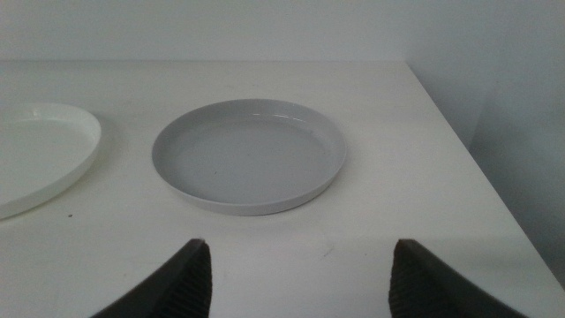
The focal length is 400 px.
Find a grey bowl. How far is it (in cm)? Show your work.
Location: (249, 155)
Edge pixels: (152, 157), (346, 157)
Size in the image = 346 - 152 = 194 px
True size ~ 18.4 cm
Depth = focal length * true size / size in the image = 400 * 18.4 / 194 = 37.9 cm
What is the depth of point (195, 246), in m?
0.106
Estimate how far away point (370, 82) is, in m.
0.564
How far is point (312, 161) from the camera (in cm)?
40.2
